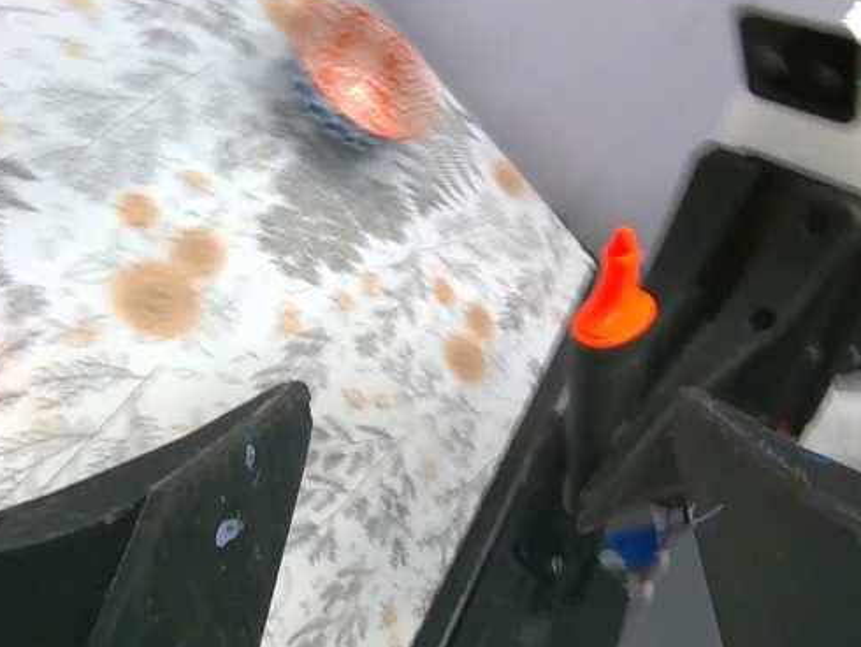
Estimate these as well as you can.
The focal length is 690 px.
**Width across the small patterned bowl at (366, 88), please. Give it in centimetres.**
About 11.5 centimetres

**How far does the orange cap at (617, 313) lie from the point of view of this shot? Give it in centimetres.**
About 17.1 centimetres

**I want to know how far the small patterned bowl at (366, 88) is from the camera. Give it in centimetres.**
About 53.2 centimetres

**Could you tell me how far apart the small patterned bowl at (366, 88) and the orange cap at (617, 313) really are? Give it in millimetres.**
About 423 millimetres

